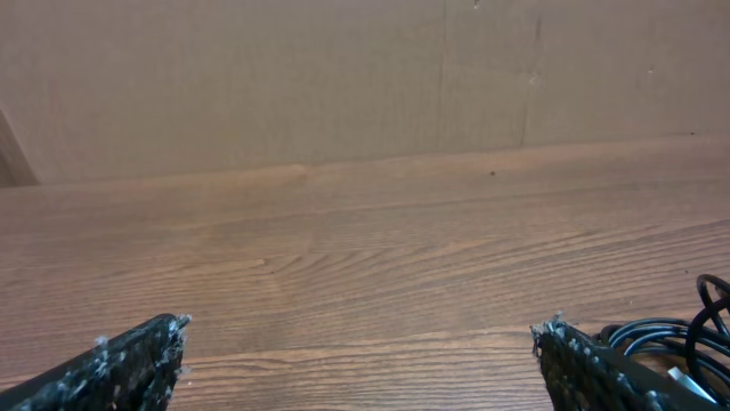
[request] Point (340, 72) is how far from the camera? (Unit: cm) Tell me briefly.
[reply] I'd estimate 55.8 cm.
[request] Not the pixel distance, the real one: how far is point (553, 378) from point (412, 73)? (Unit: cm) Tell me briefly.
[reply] ~53.4 cm
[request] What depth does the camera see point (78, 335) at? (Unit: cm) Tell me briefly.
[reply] I'd say 32.2 cm.
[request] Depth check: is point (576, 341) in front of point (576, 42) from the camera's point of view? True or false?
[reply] True.
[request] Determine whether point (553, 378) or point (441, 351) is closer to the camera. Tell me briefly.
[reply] Point (553, 378) sits closer.
